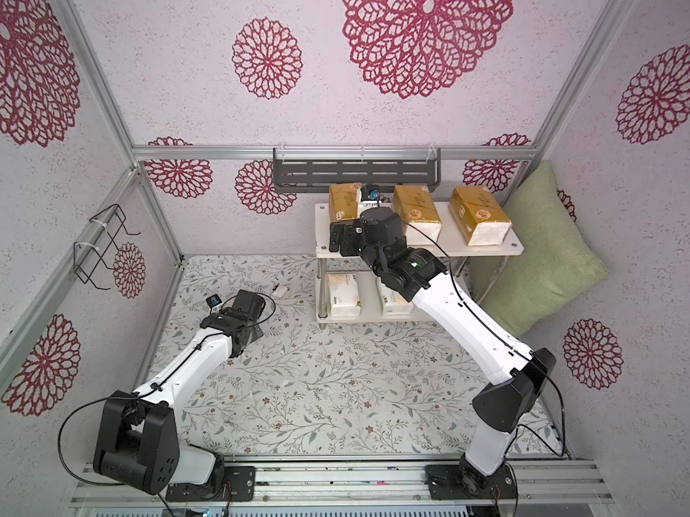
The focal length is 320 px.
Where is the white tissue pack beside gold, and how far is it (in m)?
(343, 292), 0.974 m
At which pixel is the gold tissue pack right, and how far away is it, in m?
(481, 220), 0.721 m
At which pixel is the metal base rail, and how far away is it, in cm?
(379, 486), 76.5 cm
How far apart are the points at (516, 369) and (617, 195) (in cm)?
57.4
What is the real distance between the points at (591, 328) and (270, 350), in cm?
85.0
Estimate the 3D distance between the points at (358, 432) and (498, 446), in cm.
35.3
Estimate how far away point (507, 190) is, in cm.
108.2
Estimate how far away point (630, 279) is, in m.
0.69
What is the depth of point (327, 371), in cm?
94.3
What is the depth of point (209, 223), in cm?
116.5
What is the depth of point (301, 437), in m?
0.82
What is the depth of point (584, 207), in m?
0.82
